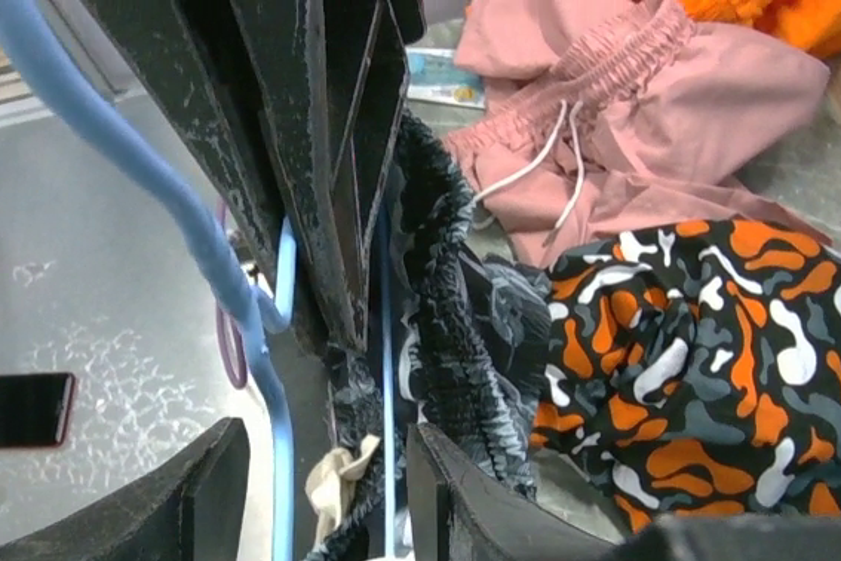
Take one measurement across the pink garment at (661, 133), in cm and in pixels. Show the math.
Actual span ≈ 28.8 cm
Endpoints: (450, 133), (783, 133)
Span in pixels = 783 - 450 = 333 px
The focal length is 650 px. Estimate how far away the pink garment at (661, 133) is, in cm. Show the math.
Depth = focal length * actual span / span in pixels = 650 * 28.8 / 333 = 56.2 cm
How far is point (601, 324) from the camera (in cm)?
47.9
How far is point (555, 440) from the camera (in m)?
0.502
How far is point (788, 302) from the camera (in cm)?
47.3
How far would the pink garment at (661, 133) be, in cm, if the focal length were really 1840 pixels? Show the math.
Depth = focal length * actual span / span in pixels = 1840 * 28.8 / 333 = 159.1 cm
